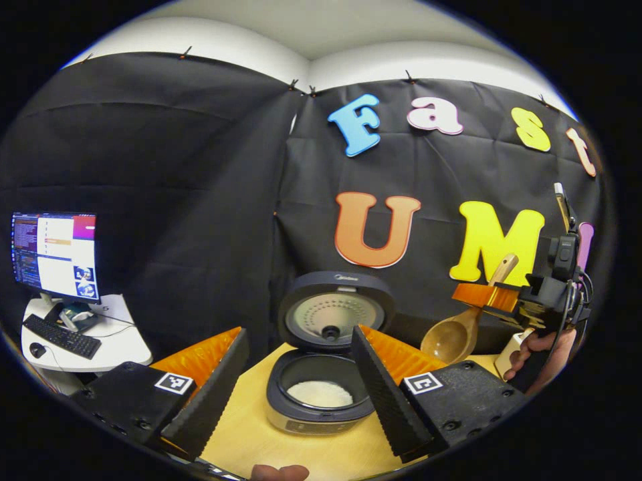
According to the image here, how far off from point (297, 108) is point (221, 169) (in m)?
0.575

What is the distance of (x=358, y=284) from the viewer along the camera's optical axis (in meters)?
0.313

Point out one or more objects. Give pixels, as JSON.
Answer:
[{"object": "monitor", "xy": [55, 257]}, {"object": "wooden spoon", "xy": [451, 339]}, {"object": "rice cooker", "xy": [315, 414]}]

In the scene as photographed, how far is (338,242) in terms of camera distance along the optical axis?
790 mm

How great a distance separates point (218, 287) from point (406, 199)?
80.0 cm

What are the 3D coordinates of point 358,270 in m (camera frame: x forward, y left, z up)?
(0.736, -0.132, -0.122)

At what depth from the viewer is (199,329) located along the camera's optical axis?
0.715m

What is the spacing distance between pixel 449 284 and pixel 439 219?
23.9cm

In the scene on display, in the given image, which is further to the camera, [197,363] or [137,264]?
[137,264]

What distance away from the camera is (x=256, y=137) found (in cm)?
77.9

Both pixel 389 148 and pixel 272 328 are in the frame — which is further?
pixel 272 328

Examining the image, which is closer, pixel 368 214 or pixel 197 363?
pixel 197 363

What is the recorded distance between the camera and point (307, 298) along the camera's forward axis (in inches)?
13.15

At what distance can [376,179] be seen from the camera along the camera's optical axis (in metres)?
0.749

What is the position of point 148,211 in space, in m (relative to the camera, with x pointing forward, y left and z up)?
(0.551, 0.598, 0.119)

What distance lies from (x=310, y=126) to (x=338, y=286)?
2.985 feet

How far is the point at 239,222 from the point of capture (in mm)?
790

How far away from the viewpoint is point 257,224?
84.6 cm
